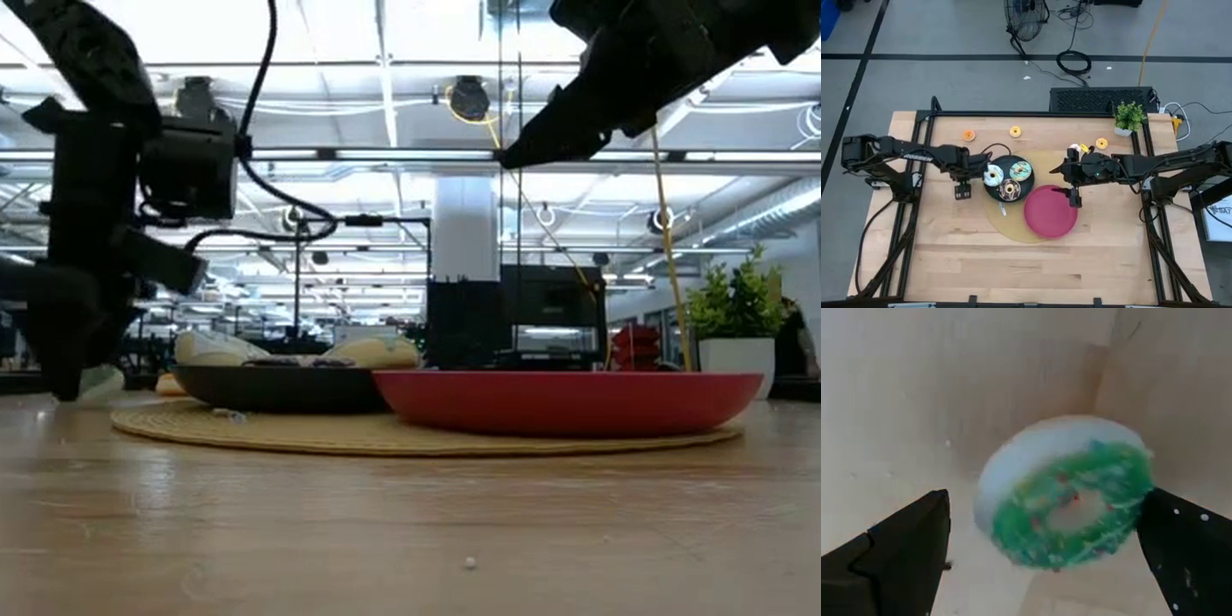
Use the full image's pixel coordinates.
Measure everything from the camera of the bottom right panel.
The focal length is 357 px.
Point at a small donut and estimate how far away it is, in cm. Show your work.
Position in the image: (1065, 491)
Edges: (978, 492), (1147, 492)
Span in pixels = 1147 - 978 = 169 px
True span ≈ 4.6 cm
Depth = focal length * true span / span in pixels = 357 * 4.6 / 169 = 9.7 cm
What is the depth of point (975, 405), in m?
0.107
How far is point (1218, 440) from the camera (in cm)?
10.2
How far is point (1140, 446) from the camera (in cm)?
9.4
